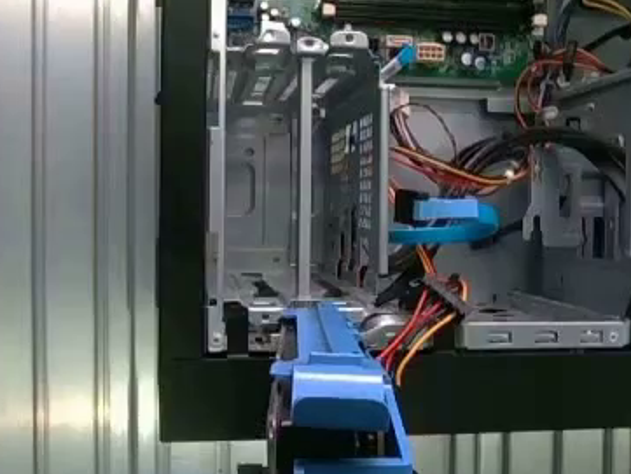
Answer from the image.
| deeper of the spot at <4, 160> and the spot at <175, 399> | The spot at <4, 160> |
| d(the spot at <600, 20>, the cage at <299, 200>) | 12.0 inches |
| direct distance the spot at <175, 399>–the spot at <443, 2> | 12.3 inches |
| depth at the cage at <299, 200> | 12.3 inches |
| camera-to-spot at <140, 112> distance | 17.6 inches |
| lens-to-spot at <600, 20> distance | 19.3 inches |
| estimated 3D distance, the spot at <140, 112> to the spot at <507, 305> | 10.7 inches |
